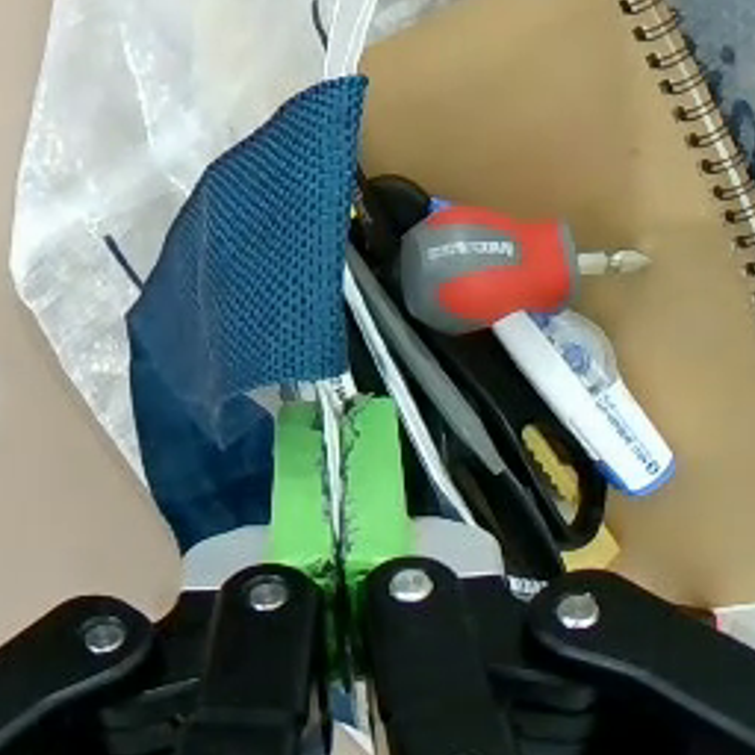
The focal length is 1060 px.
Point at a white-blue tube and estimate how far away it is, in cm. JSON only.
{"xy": [597, 402], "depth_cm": 22.7}
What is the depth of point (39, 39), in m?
0.342
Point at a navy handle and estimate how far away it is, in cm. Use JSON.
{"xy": [252, 293], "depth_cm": 13.5}
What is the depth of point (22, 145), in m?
0.336
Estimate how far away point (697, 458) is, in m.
0.236
